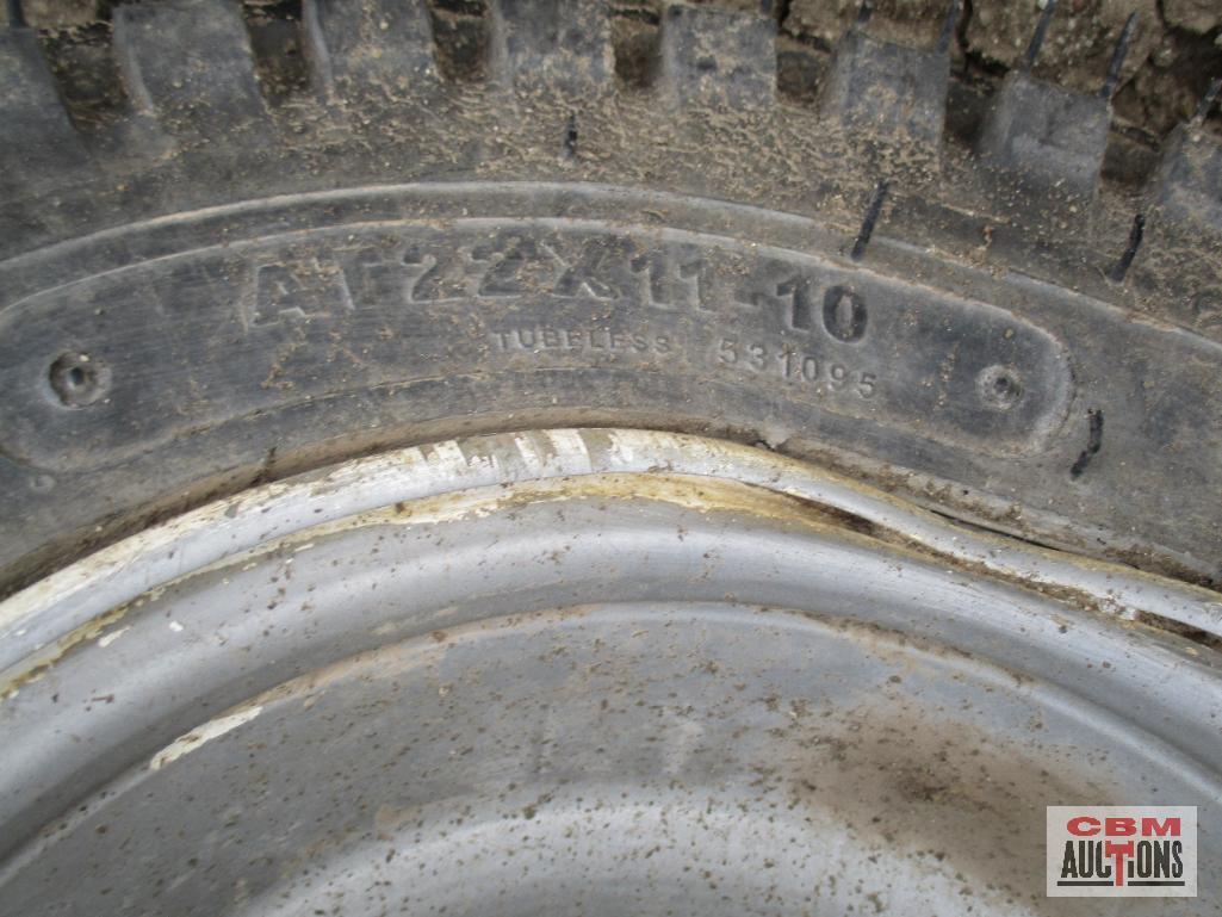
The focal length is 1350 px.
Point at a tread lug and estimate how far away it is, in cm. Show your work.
Pixel: (1044, 142)
Edges: (1005, 79), (1081, 203)
Span in pixels = √((1081 - 1005)² + (203 - 79)²) = 145 px
Real span ≈ 2.7 cm
Distance from the camera = focal length × real span / span in pixels = 1350 × 2.7 / 145 = 25.1 cm
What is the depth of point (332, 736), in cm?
24.4
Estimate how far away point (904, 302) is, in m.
0.24
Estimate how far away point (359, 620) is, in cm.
22.9
